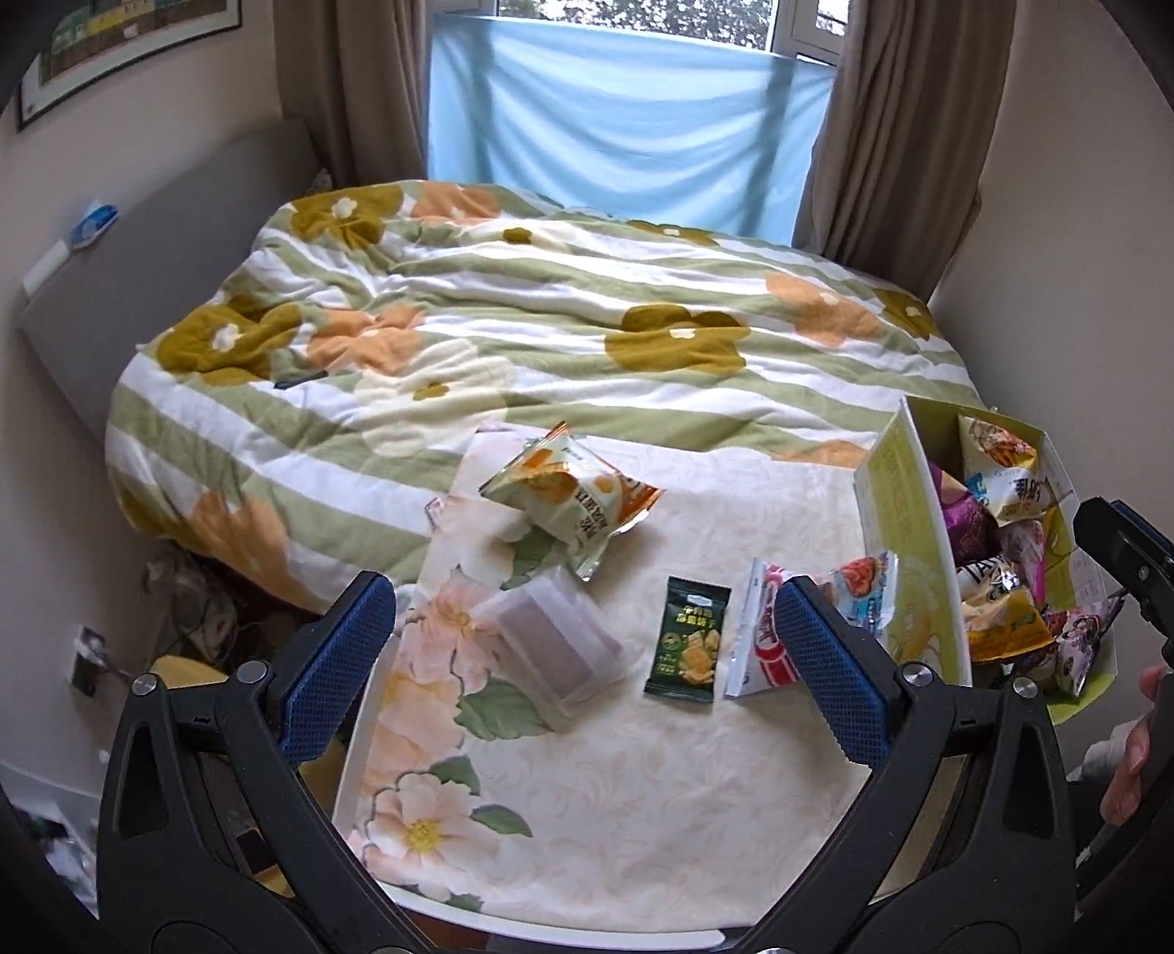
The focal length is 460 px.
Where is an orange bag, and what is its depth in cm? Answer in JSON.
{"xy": [571, 498], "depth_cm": 34.3}
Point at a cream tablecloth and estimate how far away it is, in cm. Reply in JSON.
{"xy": [660, 808], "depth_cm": 24.4}
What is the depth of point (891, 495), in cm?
34.4
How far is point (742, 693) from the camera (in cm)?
29.5
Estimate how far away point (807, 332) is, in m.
0.885
